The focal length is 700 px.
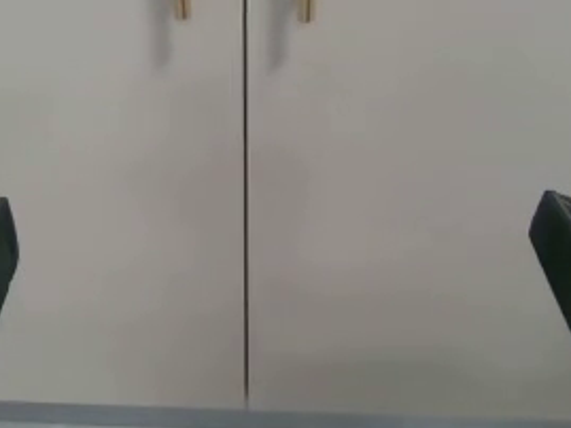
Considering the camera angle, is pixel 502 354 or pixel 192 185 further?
pixel 502 354

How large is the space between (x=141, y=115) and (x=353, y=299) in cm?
25.2

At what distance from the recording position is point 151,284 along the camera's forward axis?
0.61 meters

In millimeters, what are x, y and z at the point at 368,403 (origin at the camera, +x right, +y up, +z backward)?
(85, -196, -715)

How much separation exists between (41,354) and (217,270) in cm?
21.6

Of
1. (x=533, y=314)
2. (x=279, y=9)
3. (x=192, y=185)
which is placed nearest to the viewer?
(x=279, y=9)

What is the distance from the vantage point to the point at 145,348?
2.176ft

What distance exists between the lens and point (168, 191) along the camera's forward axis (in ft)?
1.81

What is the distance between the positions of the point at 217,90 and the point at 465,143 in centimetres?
18.8

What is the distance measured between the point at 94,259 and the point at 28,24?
0.21 metres

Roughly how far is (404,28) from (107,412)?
23.08 inches

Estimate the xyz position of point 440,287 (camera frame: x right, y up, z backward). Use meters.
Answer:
(0.135, -0.065, -0.619)

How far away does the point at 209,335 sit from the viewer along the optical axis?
653 millimetres

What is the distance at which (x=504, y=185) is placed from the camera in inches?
21.81

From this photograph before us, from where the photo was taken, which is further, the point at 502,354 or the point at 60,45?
the point at 502,354

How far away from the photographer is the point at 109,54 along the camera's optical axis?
0.48 meters

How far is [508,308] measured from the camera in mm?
634

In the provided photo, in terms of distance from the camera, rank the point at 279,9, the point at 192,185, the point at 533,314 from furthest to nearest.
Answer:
the point at 533,314 → the point at 192,185 → the point at 279,9

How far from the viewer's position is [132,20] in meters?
0.47

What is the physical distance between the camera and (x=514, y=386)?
703mm

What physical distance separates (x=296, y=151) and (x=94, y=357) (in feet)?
1.00

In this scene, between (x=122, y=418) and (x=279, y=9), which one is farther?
(x=122, y=418)

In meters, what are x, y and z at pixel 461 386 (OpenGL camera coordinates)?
(0.175, -0.174, -0.703)
